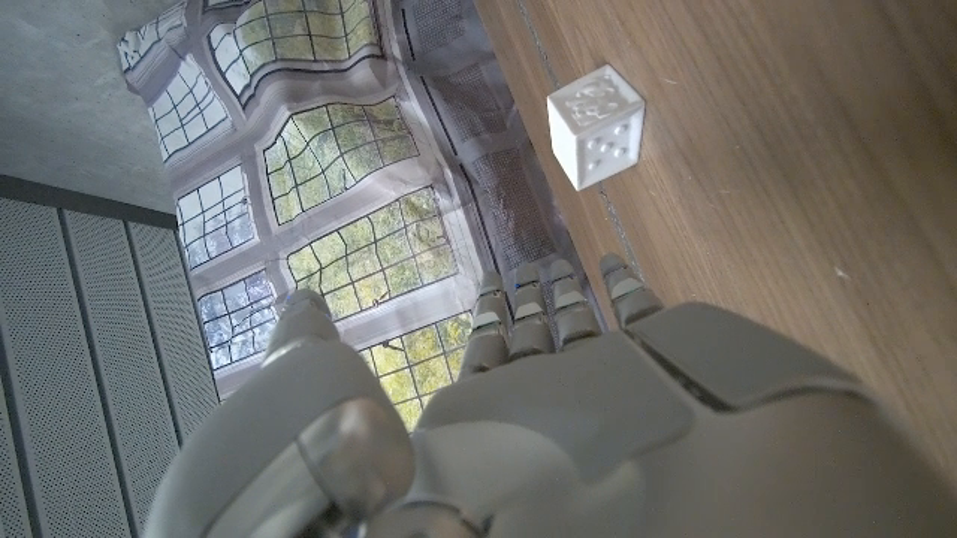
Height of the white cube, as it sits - 53 millimeters.
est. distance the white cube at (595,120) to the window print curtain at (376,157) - 485 millimeters.
